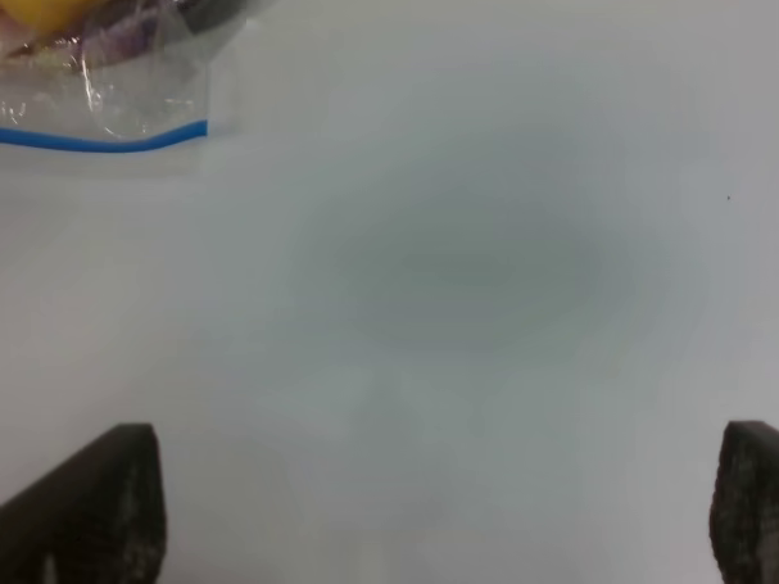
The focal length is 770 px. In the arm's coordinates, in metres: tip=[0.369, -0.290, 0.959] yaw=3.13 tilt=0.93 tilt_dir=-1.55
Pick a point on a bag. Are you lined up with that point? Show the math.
Bag: at (109, 72)
Going straight down, the gripper lands: below the picture
Error right in the picture ≈ -0.197 m
Error up in the picture ≈ 0.326 m
Picture right, in the arm's axes = (cos(yaw), sin(yaw)) = (cos(3.13), sin(3.13)) = (-1.000, 0.012)
Picture up, in the arm's axes = (-sin(yaw), cos(yaw)) = (-0.012, -1.000)
Move = error right * picture right + error up * picture up = -0.197 * (-1.000, 0.012) + 0.326 * (-0.012, -1.000) = (0.193, -0.328) m
Goal = tip + move = (0.369, -0.290) + (0.193, -0.328) = (0.562, -0.618) m
Length of the move = sqrt(0.193^2 + (-0.328)^2) = 0.381 m
Lined up (within 0.02 m)? 0.381 >= 0.02, so no
